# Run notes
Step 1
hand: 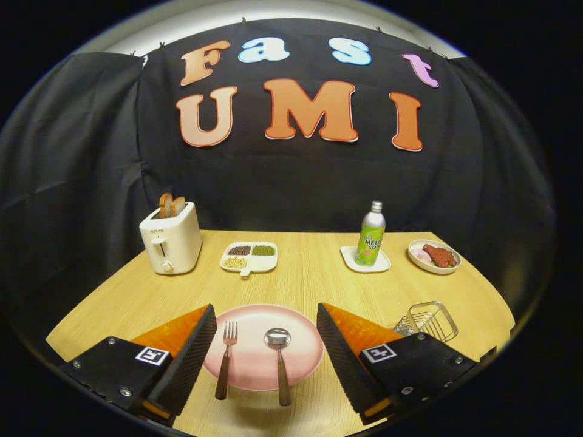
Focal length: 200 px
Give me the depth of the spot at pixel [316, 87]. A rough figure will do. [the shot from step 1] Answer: 615 mm
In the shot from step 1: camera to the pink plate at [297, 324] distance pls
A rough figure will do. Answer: 303 mm
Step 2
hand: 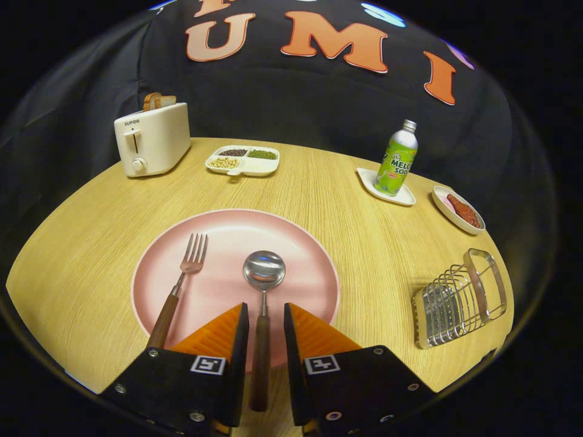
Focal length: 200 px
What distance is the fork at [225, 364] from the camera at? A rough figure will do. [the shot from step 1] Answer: 199 mm
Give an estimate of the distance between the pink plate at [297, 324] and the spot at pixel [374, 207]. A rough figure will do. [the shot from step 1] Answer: 337 mm
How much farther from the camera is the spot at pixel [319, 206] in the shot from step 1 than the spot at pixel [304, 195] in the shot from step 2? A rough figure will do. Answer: 421 mm
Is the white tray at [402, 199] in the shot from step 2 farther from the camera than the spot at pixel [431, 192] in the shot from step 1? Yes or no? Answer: No
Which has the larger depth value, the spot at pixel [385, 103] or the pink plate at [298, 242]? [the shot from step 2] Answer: The spot at pixel [385, 103]
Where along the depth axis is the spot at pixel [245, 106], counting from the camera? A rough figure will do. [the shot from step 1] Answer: 656 mm
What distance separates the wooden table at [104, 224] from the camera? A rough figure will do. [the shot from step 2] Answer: 206 mm
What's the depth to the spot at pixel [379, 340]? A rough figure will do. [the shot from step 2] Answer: 155 mm
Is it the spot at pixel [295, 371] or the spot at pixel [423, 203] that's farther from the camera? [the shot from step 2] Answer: The spot at pixel [423, 203]
